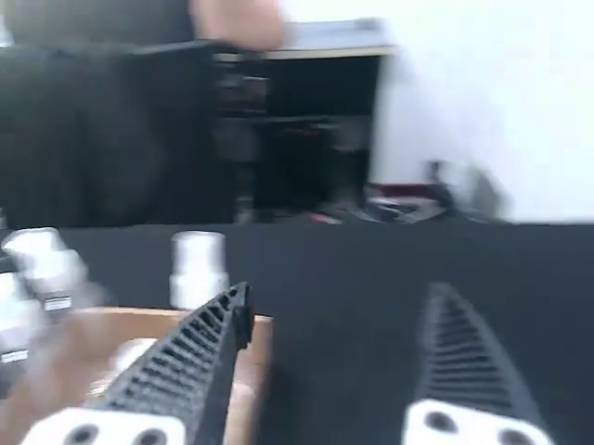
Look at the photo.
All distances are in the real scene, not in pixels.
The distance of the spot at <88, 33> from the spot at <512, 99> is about 85.1 cm.
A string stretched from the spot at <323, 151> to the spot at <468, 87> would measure 52.6 cm.
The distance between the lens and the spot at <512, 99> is 93.6 cm.
